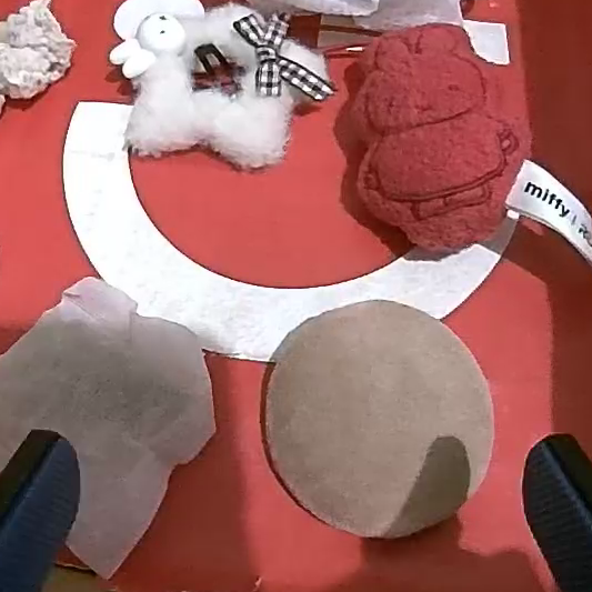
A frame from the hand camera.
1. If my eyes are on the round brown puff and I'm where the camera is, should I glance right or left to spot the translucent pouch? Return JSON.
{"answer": "left"}
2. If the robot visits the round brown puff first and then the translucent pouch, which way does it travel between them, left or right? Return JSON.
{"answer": "left"}
